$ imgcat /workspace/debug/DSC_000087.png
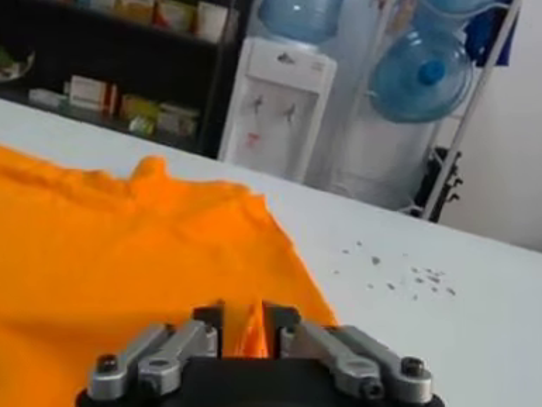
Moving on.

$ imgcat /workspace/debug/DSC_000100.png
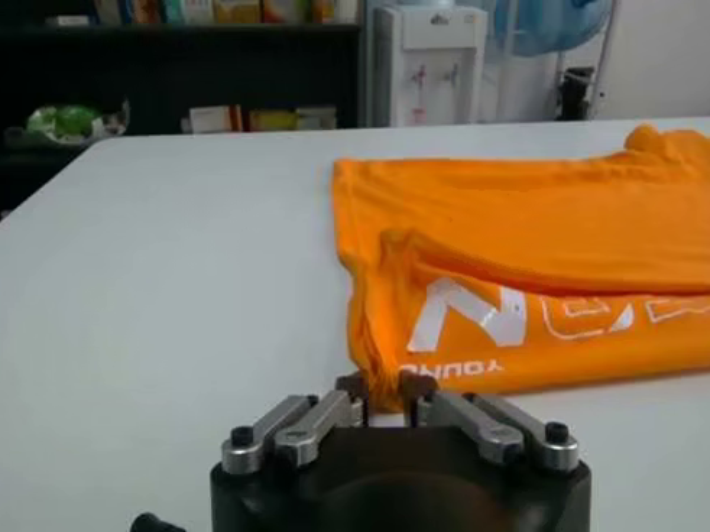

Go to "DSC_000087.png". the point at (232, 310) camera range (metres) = 0.324
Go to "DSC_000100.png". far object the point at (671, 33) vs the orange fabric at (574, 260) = point at (671, 33)
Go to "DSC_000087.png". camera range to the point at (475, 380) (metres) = 0.328
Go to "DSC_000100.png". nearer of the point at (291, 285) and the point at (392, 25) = point at (291, 285)
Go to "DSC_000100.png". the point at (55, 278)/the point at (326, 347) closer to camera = point at (326, 347)
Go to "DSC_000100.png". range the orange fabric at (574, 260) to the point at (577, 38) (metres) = 1.417
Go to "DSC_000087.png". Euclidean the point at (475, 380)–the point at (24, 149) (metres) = 0.461
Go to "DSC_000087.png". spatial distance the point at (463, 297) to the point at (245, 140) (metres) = 1.194
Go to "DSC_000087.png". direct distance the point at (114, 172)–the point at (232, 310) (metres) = 0.233
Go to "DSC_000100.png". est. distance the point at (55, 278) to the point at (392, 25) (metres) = 1.323
